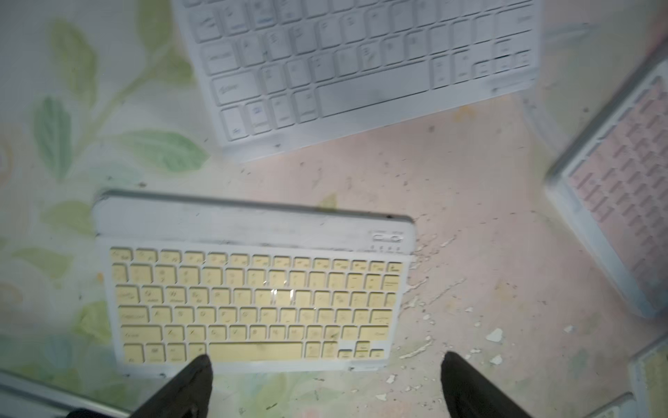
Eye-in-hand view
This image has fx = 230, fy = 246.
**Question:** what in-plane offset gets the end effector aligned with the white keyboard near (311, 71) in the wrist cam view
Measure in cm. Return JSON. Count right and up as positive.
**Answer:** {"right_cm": -1.0, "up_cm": 10.2}

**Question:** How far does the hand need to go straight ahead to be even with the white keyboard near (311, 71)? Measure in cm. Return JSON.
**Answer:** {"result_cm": 12.4}

